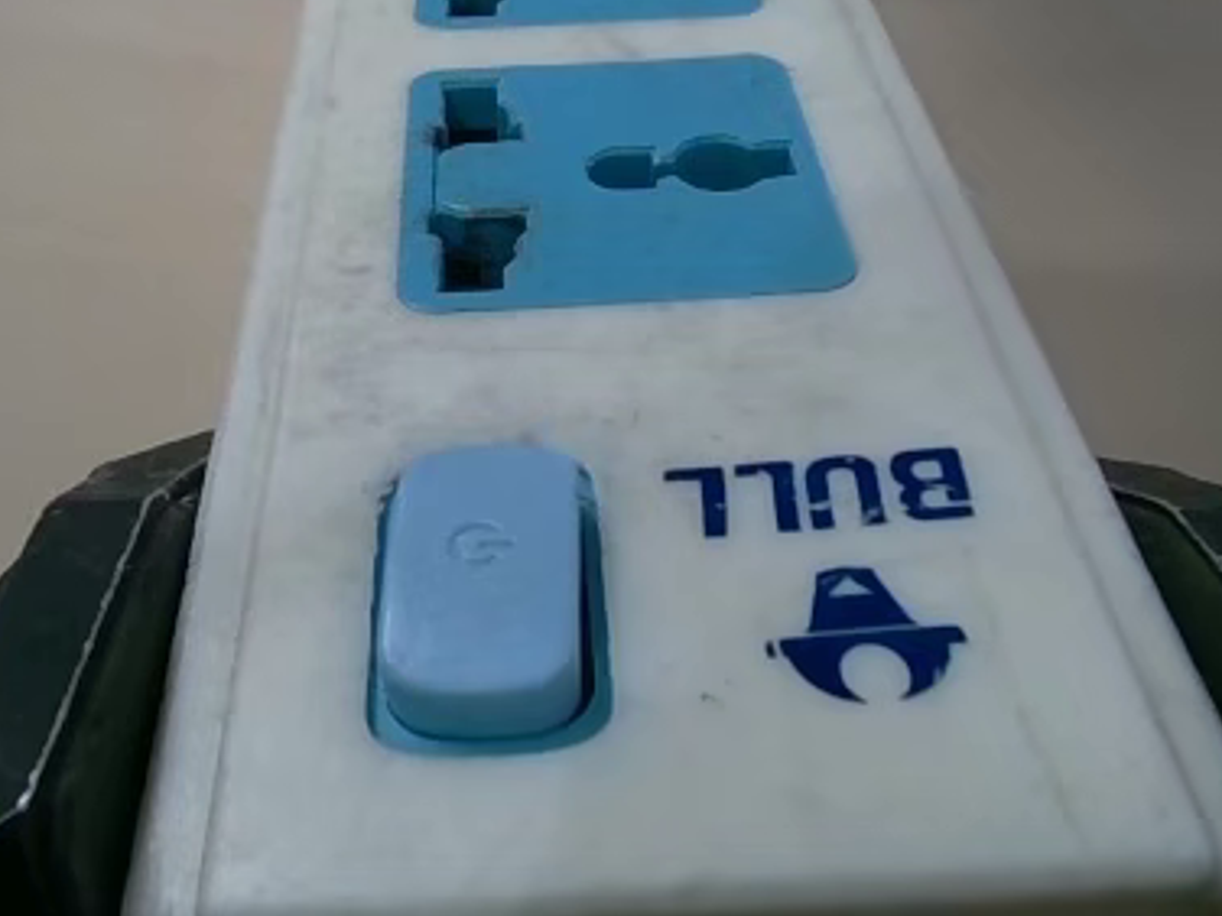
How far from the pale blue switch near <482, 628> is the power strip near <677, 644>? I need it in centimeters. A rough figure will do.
They're about 1 centimeter apart.
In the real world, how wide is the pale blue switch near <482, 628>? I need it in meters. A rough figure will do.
roughly 0.01 meters
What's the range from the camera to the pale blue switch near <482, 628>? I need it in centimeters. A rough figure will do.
About 6 centimeters from the camera.
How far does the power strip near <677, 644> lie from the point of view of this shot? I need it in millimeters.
Looks like 67 millimeters.
